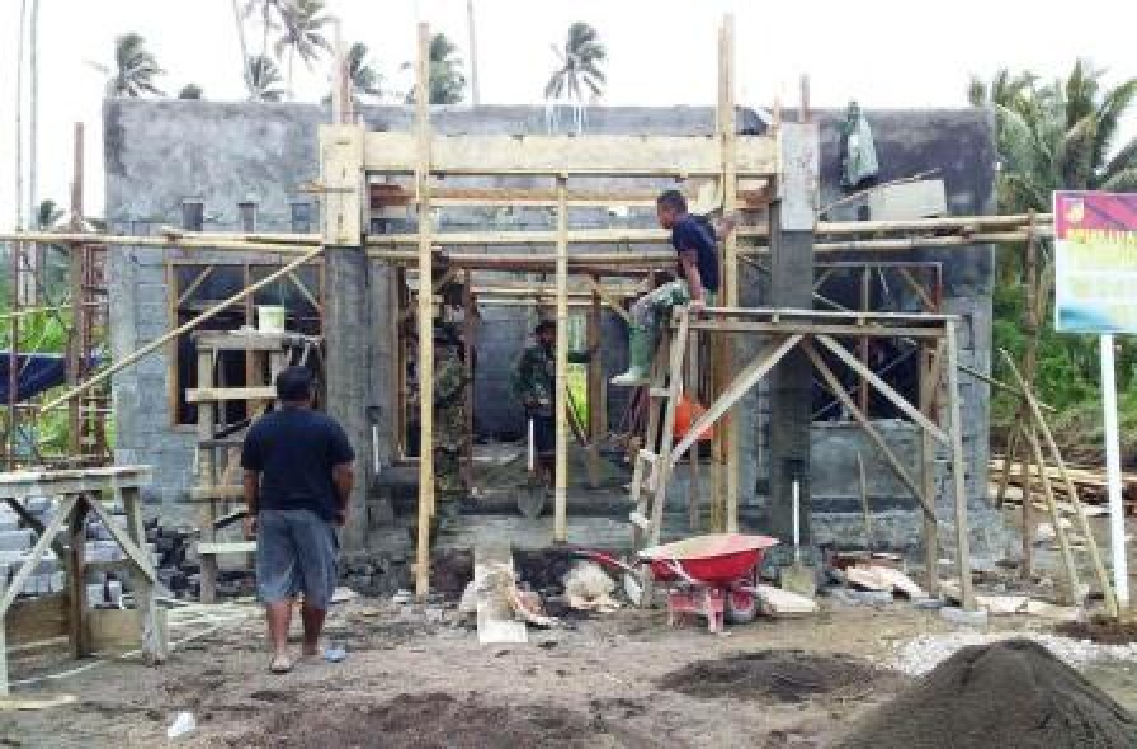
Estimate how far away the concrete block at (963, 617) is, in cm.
901.6
